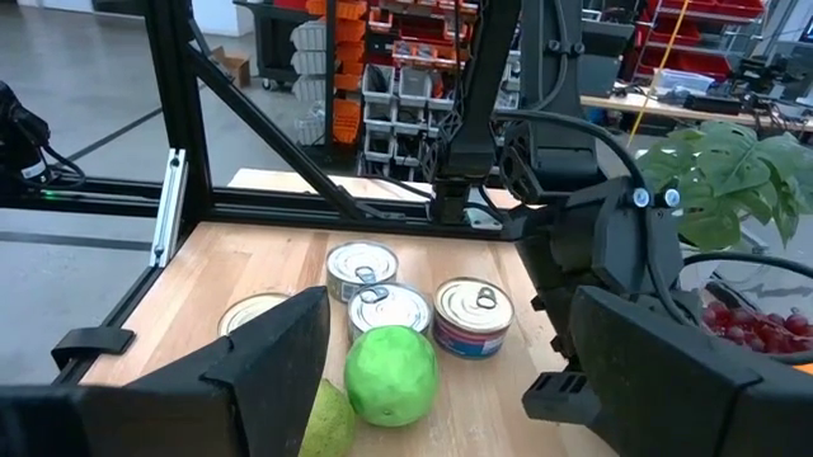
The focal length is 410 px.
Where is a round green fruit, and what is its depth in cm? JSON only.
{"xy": [390, 366], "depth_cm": 31.5}
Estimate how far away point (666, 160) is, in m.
0.48
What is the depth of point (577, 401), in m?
0.28
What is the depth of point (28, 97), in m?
2.94
